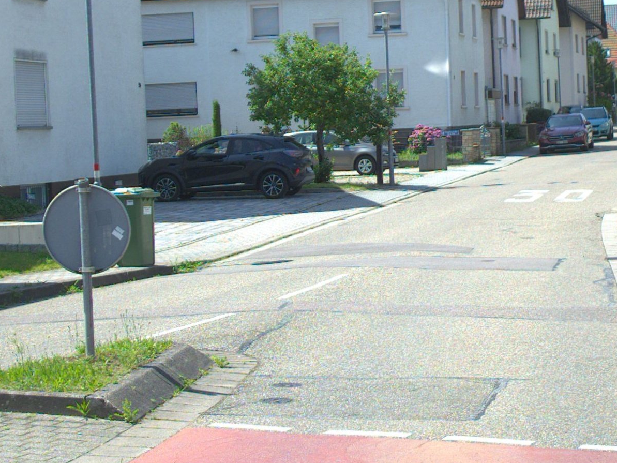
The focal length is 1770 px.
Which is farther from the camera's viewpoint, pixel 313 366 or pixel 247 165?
pixel 247 165

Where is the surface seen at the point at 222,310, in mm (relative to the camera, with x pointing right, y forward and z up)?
(-847, 17492, -768)

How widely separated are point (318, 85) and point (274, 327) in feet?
97.1

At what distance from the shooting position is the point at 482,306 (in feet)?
56.7

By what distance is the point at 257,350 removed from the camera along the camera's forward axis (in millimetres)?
13912

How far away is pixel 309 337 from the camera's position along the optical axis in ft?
48.4

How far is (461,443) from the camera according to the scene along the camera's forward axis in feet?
32.4

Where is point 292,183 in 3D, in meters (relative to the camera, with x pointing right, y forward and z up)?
(-0.36, 41.00, 1.11)

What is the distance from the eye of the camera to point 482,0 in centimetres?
7184

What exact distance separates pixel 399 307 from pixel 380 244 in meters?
9.69

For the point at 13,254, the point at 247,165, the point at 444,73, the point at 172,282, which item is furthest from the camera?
the point at 444,73

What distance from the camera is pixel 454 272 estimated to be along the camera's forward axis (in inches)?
832

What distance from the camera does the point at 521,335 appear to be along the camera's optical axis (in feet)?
48.9

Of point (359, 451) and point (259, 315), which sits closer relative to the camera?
point (359, 451)

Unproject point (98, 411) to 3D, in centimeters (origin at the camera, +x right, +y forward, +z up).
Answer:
(-123, 1038, -104)

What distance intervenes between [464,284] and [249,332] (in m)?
5.09

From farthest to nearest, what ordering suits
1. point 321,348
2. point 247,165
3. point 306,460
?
point 247,165 → point 321,348 → point 306,460

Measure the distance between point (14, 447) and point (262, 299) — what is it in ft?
29.5

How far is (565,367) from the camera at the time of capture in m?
13.0

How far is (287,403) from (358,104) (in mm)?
33386

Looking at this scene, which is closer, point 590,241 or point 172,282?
point 172,282

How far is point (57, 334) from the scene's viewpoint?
53.3 feet

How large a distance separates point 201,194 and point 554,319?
27.8 metres
